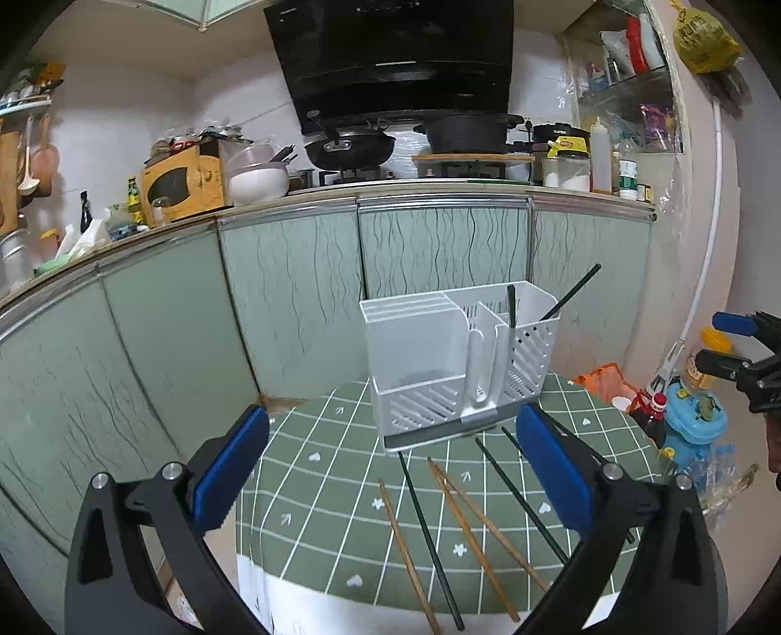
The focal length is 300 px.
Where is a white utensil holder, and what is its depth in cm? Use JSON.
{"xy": [445, 353], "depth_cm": 33.9}
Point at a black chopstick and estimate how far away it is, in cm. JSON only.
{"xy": [421, 519], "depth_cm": 27.8}
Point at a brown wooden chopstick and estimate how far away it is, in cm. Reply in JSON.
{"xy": [386, 499], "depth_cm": 30.5}
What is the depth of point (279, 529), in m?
0.264
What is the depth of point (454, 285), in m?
0.797
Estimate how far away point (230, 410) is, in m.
0.870
